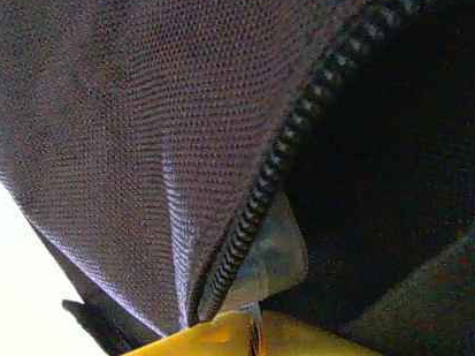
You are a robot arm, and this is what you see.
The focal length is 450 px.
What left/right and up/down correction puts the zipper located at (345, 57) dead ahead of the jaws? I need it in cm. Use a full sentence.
Getting the TCP in line with the zipper located at (345, 57) takes 1.0 cm to the right and 6.0 cm up.
